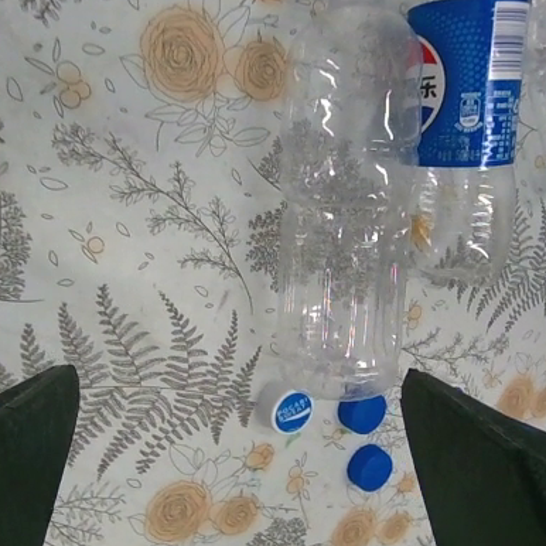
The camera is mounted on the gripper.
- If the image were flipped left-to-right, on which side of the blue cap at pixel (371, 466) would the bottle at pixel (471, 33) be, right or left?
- left
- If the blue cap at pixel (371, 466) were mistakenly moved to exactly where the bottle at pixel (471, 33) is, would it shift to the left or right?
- right
